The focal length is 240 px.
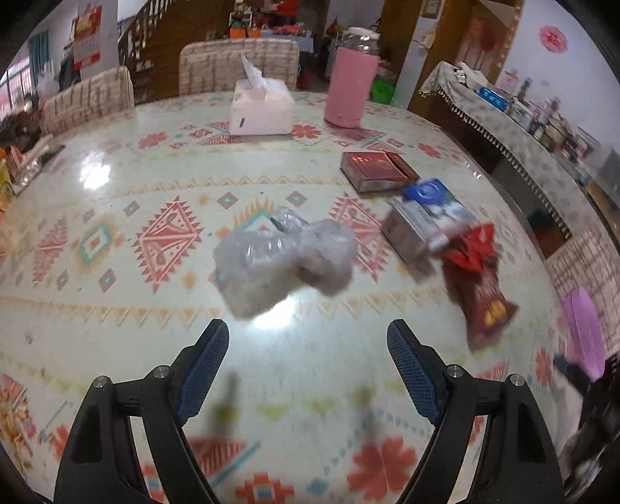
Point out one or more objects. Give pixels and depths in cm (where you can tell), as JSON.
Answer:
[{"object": "purple bin", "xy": [585, 333]}, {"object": "crumpled bag", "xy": [285, 263], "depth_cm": 16.2}]

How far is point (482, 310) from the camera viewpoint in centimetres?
17.2

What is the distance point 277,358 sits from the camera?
153 mm

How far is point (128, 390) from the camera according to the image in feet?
0.18

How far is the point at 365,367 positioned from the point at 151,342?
6.27 inches

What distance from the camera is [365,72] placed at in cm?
28.3

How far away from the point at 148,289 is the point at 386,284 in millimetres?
203

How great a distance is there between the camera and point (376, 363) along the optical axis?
0.522ft

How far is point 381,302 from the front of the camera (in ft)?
0.62

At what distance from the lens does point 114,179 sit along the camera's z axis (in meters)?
0.23

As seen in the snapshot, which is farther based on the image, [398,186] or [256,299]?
[398,186]

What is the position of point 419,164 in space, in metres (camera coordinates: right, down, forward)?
(0.183, -0.155, 0.343)

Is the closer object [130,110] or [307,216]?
[307,216]

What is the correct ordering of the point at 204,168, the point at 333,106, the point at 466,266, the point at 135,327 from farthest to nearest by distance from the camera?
the point at 333,106 > the point at 204,168 > the point at 466,266 > the point at 135,327

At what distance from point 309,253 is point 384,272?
77mm

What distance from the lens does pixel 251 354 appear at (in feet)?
0.50

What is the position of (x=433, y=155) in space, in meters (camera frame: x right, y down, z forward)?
(0.236, -0.194, 0.379)

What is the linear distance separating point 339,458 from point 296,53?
0.94 m
